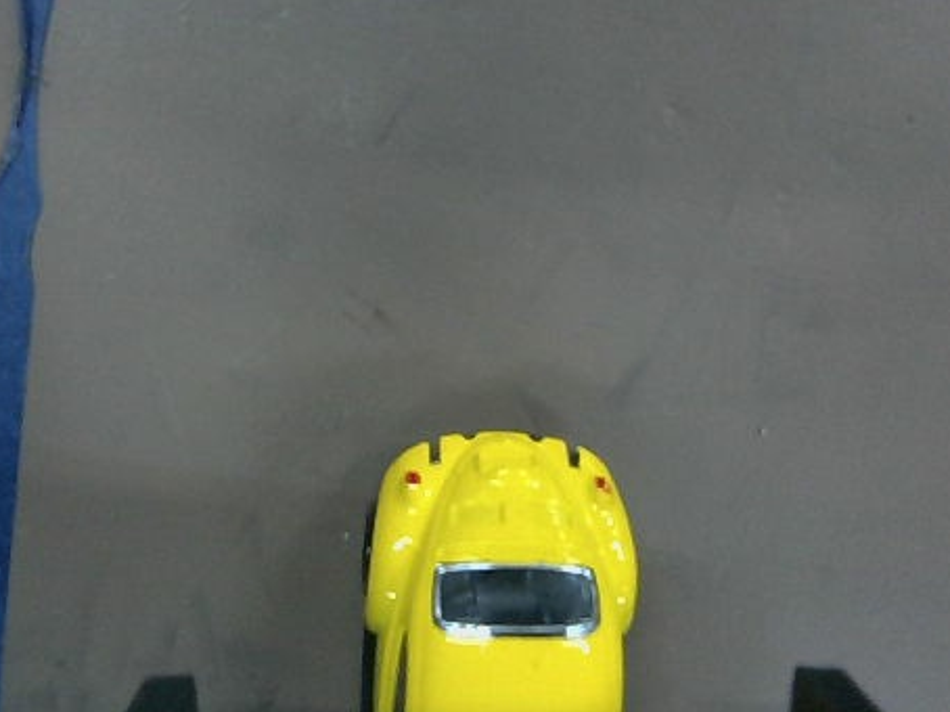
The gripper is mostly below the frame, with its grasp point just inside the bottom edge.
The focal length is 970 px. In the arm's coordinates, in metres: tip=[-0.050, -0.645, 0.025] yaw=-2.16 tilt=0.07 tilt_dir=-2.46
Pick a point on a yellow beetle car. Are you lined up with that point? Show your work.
Yellow beetle car: at (503, 581)
Going straight down, the gripper lands at: (490, 703)
Offset right in the picture ≈ 0.002 m
Offset up in the picture ≈ 0.023 m
Picture right, in the arm's axes = (cos(yaw), sin(yaw)) = (cos(-2.16), sin(-2.16)) = (-0.556, -0.831)
Picture up, in the arm's axes = (-sin(yaw), cos(yaw)) = (0.831, -0.556)
Move = offset right × picture right + offset up × picture up = 0.002 × (-0.556, -0.831) + 0.023 × (0.831, -0.556) = (0.018, -0.014) m
Target = tip + move = (-0.050, -0.645) + (0.018, -0.014) = (-0.032, -0.659) m
Length of the move = √(0.018² + (-0.014)²) = 0.023 m
Lined up (within 0.02 m)? 0.023 ≥ 0.02, so no
